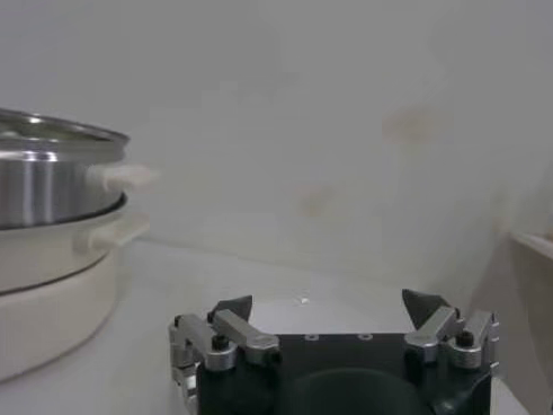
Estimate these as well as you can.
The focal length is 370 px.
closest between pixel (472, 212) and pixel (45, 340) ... pixel (45, 340)
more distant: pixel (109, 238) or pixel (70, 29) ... pixel (70, 29)
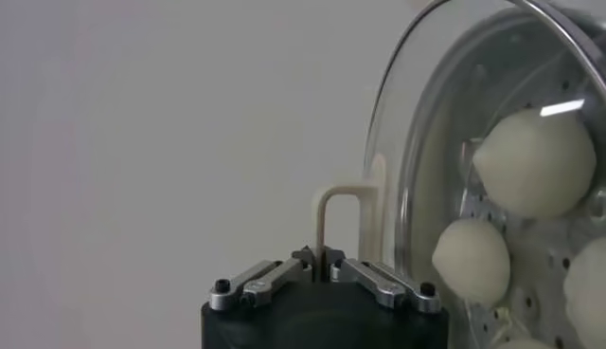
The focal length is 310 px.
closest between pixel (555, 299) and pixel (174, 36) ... pixel (555, 299)
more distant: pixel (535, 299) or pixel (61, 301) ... pixel (61, 301)
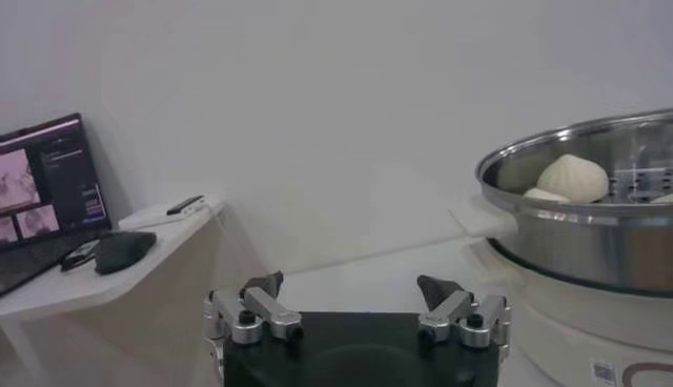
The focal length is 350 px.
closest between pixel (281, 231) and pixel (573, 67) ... pixel (573, 67)
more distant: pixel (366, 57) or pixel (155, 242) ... pixel (366, 57)
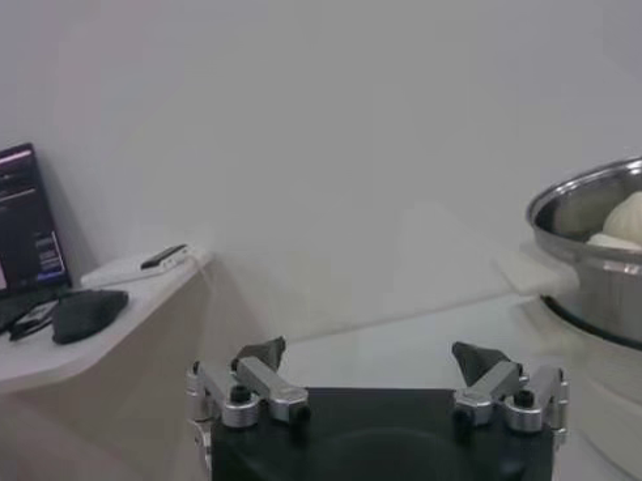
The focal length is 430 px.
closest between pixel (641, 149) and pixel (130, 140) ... pixel (641, 149)
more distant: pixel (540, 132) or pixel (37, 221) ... pixel (37, 221)
